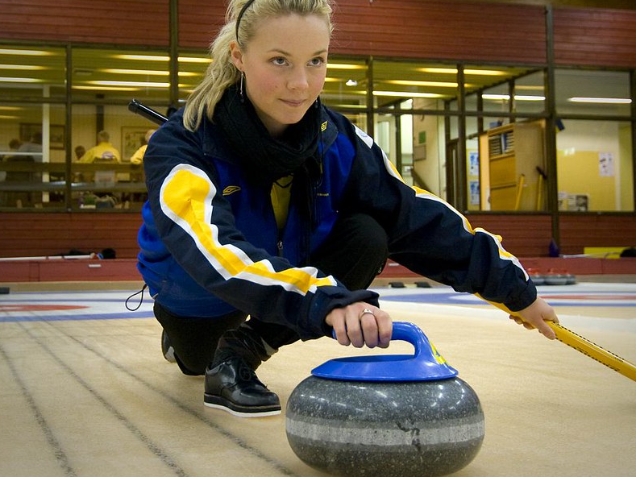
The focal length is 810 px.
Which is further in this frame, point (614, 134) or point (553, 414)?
point (614, 134)

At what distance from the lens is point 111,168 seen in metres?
10.6

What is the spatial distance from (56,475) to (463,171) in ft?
38.1

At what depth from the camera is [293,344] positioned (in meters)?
2.67

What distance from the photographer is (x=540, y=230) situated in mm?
11905

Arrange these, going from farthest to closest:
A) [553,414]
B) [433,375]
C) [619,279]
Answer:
[619,279] → [553,414] → [433,375]

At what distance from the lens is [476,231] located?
5.02 ft

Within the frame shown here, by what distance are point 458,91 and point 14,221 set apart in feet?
21.2

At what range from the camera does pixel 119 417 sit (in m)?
1.50

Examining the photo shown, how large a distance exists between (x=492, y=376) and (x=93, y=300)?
15.2ft

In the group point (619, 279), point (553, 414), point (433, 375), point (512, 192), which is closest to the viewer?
point (433, 375)

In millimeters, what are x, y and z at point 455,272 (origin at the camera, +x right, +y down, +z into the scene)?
(262, 65, 1534)

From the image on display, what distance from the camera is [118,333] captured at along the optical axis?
10.4ft

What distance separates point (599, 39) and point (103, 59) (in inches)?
292

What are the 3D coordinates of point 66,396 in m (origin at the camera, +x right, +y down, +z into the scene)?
(-0.53, 0.33, 1.73)

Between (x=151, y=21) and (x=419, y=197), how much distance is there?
32.4ft

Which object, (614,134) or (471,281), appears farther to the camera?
(614,134)

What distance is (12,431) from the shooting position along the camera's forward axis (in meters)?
1.39

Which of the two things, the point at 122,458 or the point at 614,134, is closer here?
the point at 122,458

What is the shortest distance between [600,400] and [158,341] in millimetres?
1734

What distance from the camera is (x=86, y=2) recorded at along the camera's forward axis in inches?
418

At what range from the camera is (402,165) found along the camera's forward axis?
12029 mm

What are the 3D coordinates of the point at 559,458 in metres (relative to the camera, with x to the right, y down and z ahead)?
(0.34, 0.31, 1.12)
